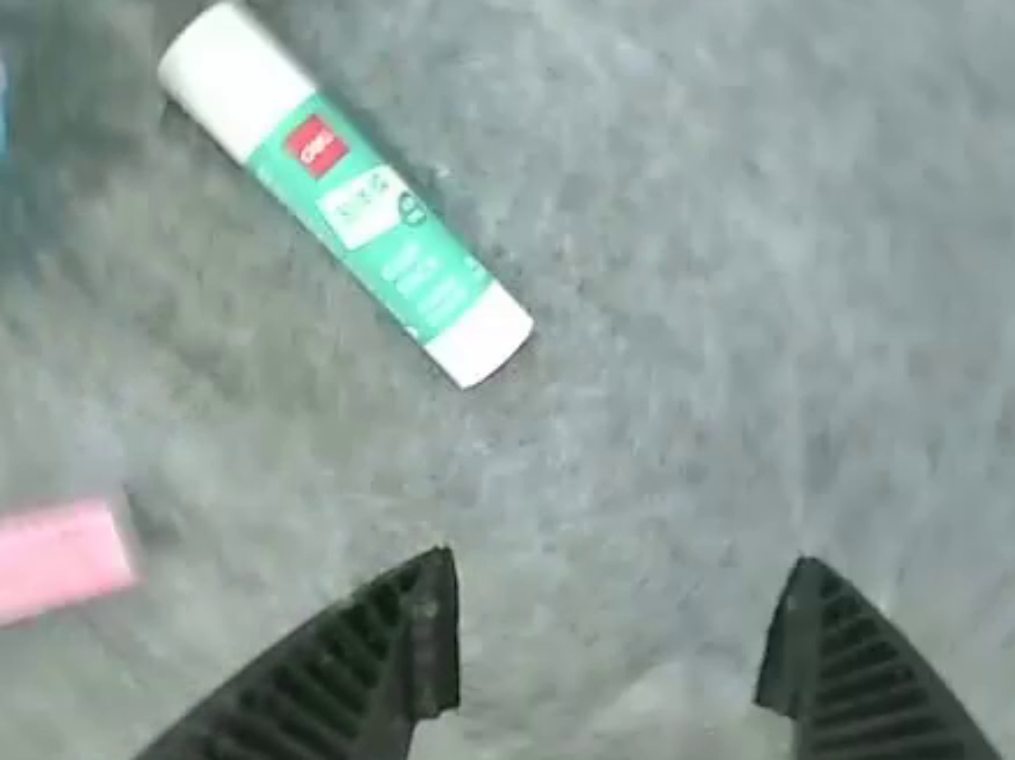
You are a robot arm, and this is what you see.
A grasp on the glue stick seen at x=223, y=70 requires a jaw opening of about 2 centimetres.
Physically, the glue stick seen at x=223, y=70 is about 9 centimetres in length.
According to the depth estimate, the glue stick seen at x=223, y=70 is 19 centimetres from the camera.
